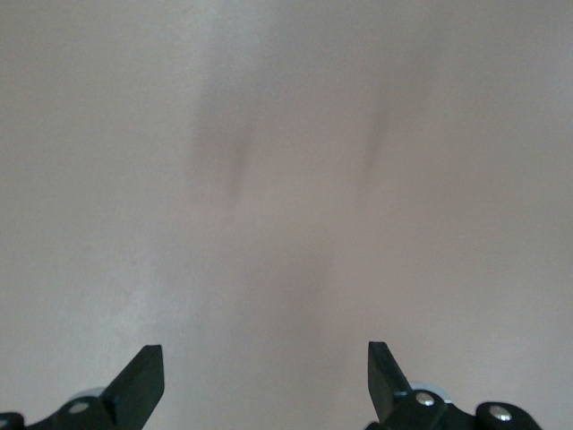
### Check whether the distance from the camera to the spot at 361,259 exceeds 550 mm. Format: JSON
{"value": false}

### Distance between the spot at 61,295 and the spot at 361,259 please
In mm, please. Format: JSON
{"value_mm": 225}

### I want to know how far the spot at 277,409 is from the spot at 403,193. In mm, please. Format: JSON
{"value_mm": 212}

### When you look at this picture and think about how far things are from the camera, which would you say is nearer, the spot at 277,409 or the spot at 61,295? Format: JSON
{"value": "spot at 61,295"}

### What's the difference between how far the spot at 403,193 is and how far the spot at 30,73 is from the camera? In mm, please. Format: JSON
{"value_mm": 62}

